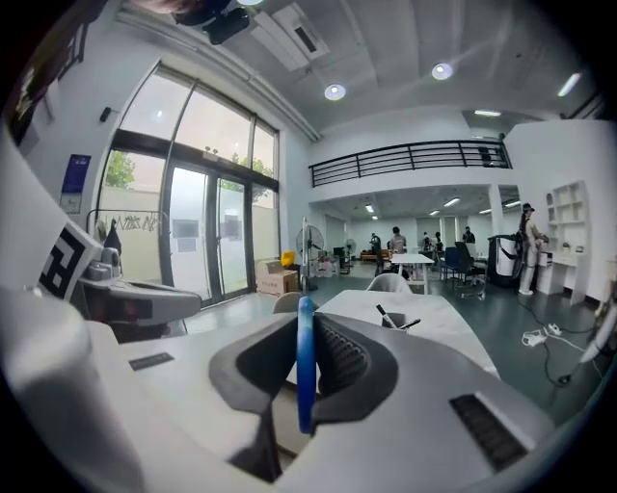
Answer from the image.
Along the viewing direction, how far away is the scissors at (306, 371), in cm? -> Its depth is about 6.9 cm.
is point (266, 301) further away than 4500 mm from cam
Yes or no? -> no
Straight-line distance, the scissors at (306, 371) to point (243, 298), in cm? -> 281.4 cm
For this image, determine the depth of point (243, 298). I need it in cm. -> That's 242.6 cm.
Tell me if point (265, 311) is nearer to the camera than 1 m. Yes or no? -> no
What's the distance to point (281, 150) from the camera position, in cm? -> The depth is 352.9 cm.
